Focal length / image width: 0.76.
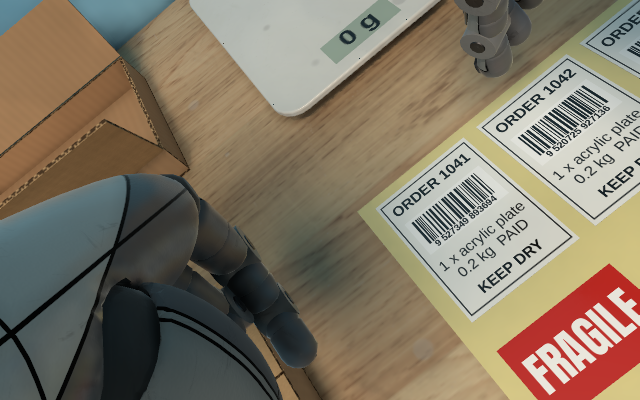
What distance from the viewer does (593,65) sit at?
290 millimetres

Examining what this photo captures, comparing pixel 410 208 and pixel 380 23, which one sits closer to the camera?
pixel 410 208

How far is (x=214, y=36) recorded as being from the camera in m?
0.458

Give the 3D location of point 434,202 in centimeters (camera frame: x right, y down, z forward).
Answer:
(6.8, 0.1, 29.2)

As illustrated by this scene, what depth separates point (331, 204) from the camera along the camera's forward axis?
324mm

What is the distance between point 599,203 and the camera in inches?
10.02

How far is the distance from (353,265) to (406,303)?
0.041 meters

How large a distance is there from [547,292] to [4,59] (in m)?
0.456

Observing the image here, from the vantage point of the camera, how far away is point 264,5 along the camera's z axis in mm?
417

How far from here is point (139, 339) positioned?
0.079 metres

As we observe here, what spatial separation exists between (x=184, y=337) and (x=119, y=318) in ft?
0.036

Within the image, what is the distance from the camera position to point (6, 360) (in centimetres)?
5.8

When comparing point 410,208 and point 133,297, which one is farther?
point 410,208

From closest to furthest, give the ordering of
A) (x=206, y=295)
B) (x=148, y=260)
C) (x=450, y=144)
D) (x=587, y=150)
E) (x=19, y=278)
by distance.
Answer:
(x=19, y=278) → (x=148, y=260) → (x=206, y=295) → (x=587, y=150) → (x=450, y=144)

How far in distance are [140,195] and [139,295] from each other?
0.098 feet

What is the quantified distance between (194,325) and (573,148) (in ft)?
0.830

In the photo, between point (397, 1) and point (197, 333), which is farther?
point (397, 1)

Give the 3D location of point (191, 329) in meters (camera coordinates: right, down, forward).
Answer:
(-0.022, 0.022, 0.085)

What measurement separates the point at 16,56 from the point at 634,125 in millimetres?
467

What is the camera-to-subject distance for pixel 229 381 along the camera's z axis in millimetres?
87

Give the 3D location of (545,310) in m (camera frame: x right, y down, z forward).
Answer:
(0.112, 0.055, 0.243)

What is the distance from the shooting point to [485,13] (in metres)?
0.180

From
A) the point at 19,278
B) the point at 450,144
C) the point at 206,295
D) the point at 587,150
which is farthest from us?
the point at 450,144
